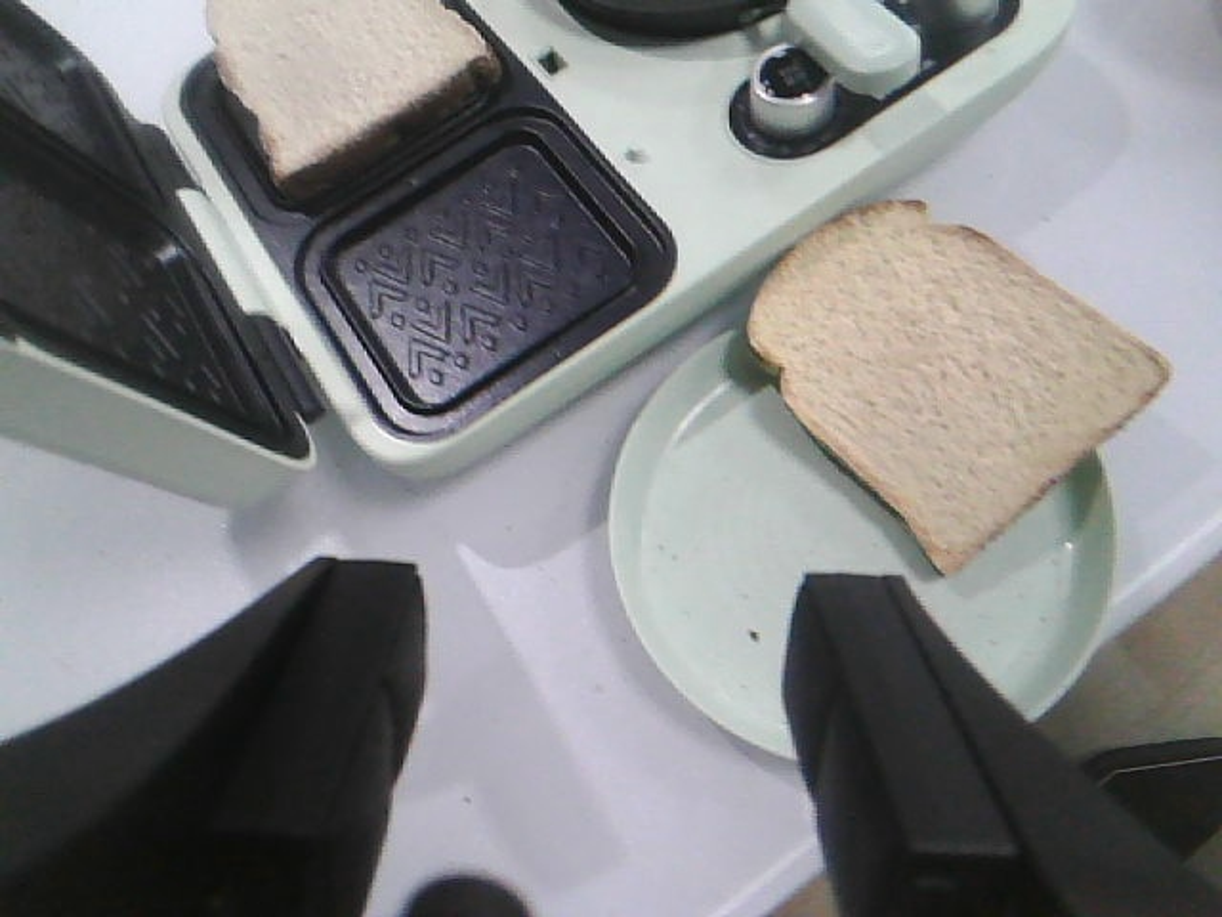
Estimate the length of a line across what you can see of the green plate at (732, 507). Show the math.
Real size: about 18.0 cm
Edge pixels: (611, 493), (1088, 656)
Size in the image = sqrt((1088 - 611)^2 + (656 - 493)^2) = 504 px
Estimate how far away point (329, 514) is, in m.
0.41
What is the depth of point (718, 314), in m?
0.42
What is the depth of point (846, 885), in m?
0.09
